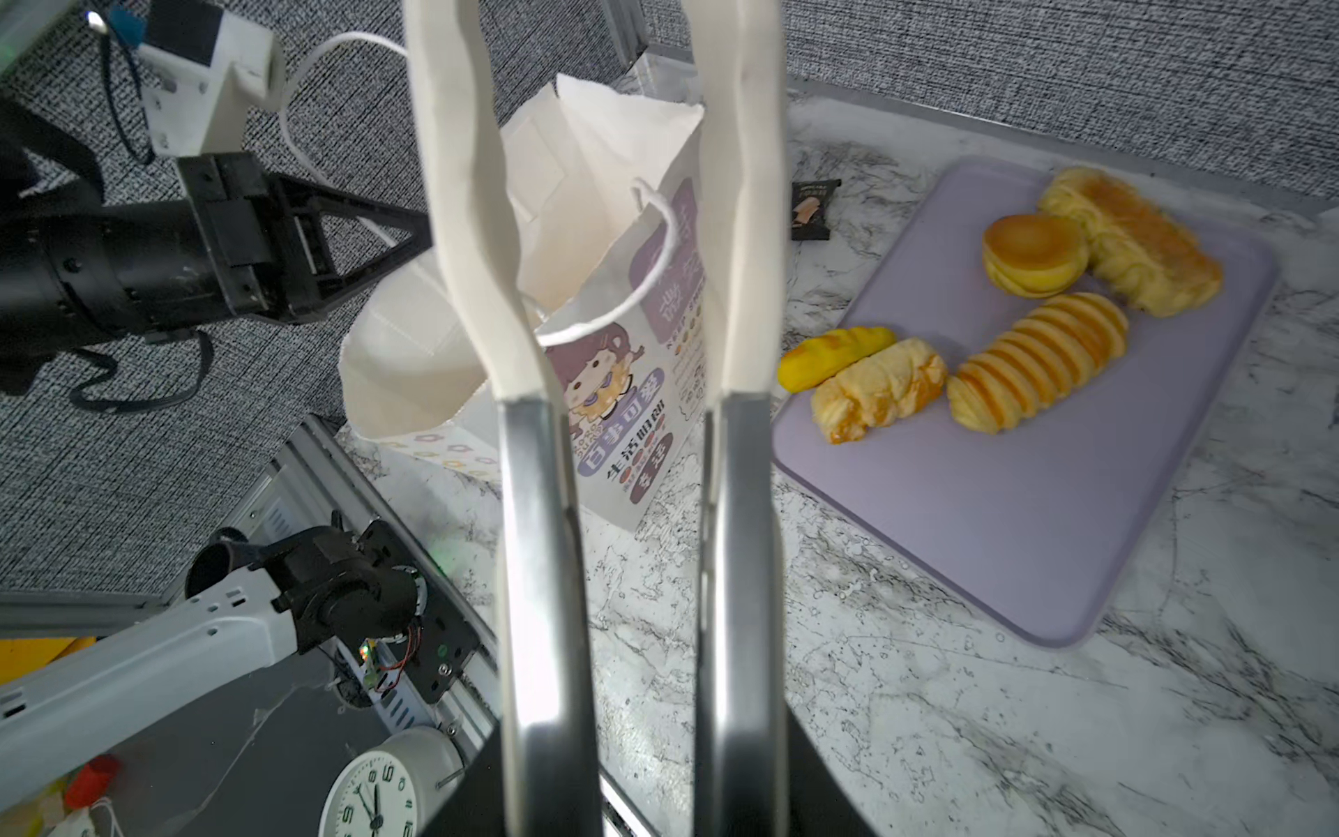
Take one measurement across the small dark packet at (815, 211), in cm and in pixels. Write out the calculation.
Real span ≈ 6.8 cm
Endpoints: (815, 239), (816, 181)
Apparent span = sqrt((816 - 815)^2 + (239 - 181)^2) = 58 px
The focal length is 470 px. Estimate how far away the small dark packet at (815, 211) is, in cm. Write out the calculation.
Depth = focal length * real span / apparent span = 470 * 6.8 / 58 = 55.1 cm
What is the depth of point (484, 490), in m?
0.532
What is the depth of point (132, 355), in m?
0.492
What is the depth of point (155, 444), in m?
0.541
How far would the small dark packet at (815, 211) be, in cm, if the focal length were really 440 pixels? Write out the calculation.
Depth = focal length * real span / apparent span = 440 * 6.8 / 58 = 51.6 cm
